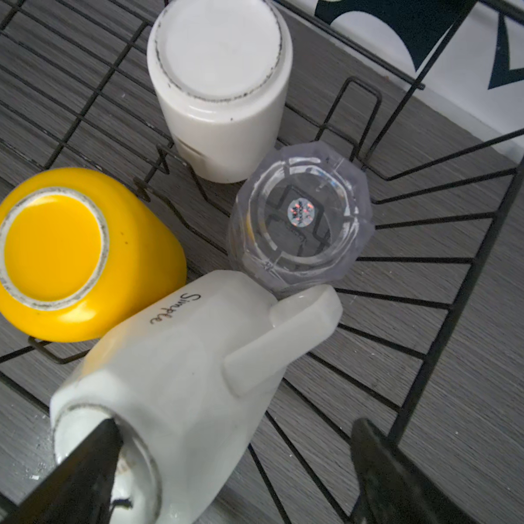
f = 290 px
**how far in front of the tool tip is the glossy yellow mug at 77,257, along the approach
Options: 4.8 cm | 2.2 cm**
4.8 cm

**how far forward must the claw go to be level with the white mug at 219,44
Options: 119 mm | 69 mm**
119 mm

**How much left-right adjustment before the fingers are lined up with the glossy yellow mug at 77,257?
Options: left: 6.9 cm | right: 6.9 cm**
left: 6.9 cm

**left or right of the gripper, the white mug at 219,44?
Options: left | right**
left

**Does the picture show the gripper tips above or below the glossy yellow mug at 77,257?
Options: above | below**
below

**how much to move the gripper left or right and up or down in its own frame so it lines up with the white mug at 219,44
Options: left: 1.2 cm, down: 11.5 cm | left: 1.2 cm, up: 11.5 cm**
left: 1.2 cm, up: 11.5 cm

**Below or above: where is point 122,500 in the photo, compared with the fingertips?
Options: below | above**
below

